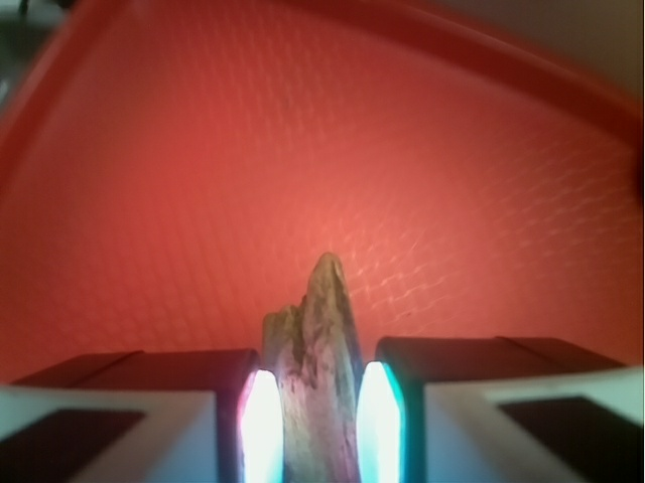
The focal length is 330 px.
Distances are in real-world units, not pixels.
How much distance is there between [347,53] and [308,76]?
26 mm

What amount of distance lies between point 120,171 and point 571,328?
0.24m

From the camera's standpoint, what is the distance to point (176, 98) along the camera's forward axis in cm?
18.0

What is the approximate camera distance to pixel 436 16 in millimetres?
170

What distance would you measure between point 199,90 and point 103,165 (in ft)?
0.22

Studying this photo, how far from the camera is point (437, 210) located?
0.17 m

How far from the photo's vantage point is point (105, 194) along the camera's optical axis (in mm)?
170

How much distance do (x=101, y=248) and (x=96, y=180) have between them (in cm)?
3.7

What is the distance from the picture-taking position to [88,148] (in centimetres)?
17.5

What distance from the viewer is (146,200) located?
17.0 cm

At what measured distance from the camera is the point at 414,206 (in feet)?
0.56

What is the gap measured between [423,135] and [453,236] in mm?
57

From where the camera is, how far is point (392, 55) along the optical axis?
183mm

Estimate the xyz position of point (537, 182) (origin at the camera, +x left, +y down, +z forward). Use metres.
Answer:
(-0.122, -0.034, 0.169)

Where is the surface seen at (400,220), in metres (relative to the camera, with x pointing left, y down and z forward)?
(-0.048, -0.013, 0.168)

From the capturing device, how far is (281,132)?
17.7 cm

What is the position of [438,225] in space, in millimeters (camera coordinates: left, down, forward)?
(-67, -10, 168)

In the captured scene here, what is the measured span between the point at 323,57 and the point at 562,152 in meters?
0.14
